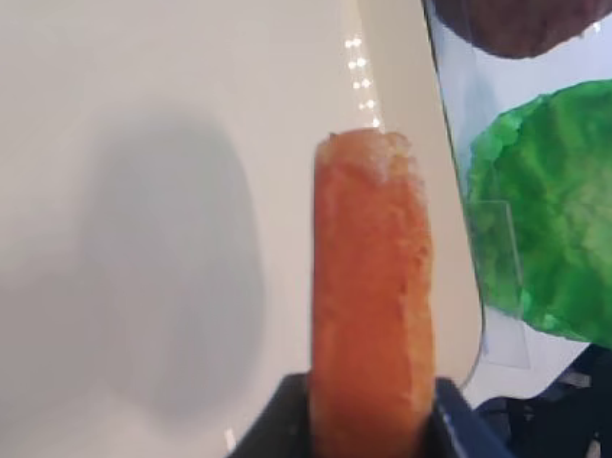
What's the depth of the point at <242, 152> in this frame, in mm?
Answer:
233 millimetres.
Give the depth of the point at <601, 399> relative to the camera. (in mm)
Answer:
453 millimetres.
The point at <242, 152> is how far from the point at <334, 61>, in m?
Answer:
0.054 metres.
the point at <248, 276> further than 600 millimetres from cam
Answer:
No.
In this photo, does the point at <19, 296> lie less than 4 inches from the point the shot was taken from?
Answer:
No.
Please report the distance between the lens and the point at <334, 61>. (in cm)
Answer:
25.8 centimetres.
